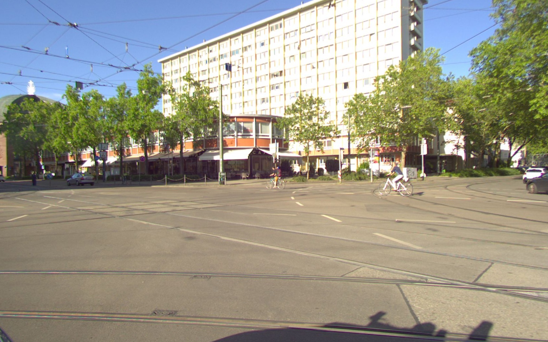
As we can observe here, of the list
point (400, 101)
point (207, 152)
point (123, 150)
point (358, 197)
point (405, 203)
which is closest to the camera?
point (405, 203)

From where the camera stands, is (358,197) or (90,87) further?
(90,87)

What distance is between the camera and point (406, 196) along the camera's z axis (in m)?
13.9

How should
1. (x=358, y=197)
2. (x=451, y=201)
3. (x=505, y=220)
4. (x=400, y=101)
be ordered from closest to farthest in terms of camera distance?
(x=505, y=220), (x=451, y=201), (x=358, y=197), (x=400, y=101)

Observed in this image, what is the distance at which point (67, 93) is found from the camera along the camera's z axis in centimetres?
6258

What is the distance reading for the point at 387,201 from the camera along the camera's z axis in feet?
35.9

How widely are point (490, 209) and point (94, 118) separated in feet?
200

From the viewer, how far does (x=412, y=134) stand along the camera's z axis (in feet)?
169

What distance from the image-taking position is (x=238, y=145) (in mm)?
42908

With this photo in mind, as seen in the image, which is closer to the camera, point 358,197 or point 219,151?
point 358,197

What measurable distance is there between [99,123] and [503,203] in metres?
59.0

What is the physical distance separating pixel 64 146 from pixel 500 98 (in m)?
84.2

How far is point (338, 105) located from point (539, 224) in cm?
6699

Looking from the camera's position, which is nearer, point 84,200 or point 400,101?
point 84,200

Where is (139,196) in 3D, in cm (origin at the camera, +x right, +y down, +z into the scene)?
(-451, 84, 1120)

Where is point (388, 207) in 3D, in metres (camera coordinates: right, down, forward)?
(3.15, 0.98, 9.45)

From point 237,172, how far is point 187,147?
7.93 meters

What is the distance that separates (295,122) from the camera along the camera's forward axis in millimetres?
38720

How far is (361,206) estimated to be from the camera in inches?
374

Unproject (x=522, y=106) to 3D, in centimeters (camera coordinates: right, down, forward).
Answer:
(2752, -699, 3817)

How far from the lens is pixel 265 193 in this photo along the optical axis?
13926 mm

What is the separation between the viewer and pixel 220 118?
35.4 m

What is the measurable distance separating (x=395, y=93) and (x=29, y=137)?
252 ft
